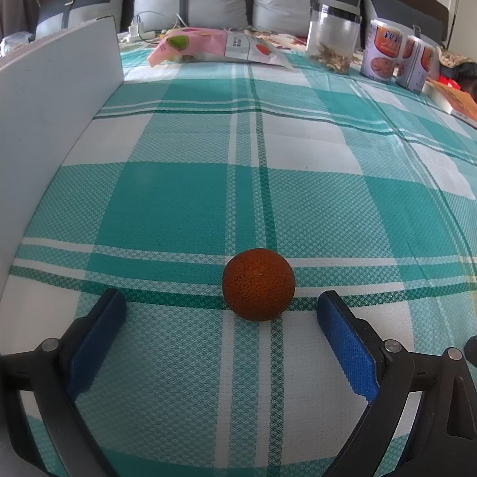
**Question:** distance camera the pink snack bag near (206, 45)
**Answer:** about 29.5 centimetres

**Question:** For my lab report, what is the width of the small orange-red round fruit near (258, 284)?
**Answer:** about 3.1 centimetres

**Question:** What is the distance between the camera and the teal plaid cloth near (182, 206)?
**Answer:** about 14.8 centimetres

